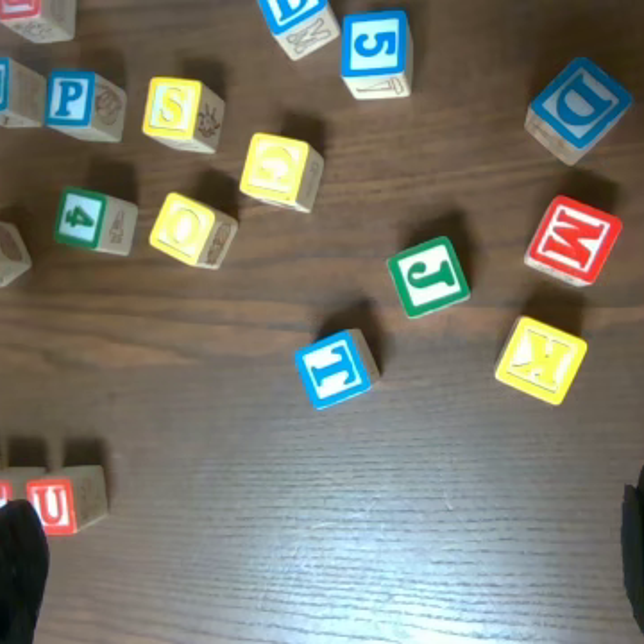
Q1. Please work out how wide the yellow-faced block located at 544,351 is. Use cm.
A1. 3.1

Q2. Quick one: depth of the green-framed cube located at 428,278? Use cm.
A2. 26.4

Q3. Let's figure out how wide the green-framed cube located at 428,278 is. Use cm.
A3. 3.0

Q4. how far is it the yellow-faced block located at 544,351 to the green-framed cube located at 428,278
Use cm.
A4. 5.9

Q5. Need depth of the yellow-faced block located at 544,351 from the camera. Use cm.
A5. 25.0

